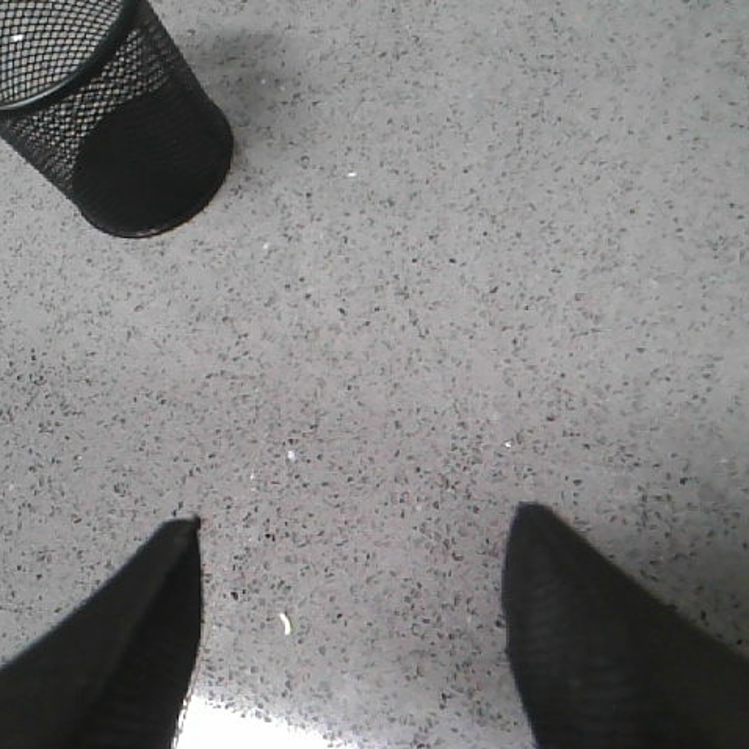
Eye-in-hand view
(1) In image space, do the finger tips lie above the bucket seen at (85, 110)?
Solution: No.
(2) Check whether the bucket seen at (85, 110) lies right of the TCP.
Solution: No.
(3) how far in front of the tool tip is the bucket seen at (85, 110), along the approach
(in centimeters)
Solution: 20.2
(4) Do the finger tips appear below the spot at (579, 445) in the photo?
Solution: Yes.
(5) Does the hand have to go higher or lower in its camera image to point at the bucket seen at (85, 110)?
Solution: up
